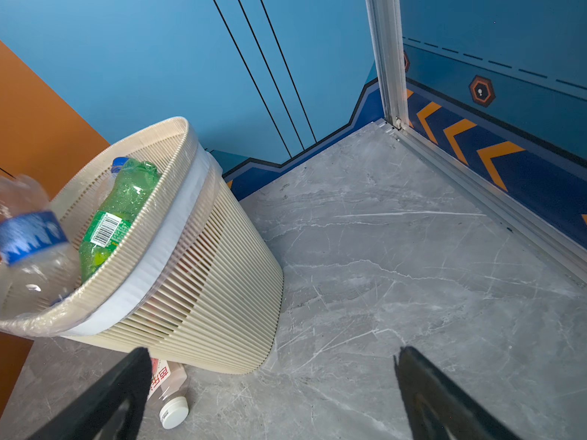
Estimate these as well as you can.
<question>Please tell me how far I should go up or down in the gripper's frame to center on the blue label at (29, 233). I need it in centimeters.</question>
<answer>4.8 centimeters down</answer>
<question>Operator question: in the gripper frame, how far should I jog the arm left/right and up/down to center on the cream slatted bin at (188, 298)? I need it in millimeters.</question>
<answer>82 millimeters left, 95 millimeters down</answer>
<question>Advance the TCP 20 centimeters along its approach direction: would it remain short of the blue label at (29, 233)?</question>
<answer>no</answer>
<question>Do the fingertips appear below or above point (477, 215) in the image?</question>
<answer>below</answer>
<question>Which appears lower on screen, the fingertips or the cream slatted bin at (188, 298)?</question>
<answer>the fingertips</answer>
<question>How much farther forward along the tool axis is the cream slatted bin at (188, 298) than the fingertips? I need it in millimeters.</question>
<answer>130 millimeters</answer>
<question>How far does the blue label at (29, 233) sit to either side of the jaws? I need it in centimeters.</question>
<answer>25.7 centimeters left</answer>
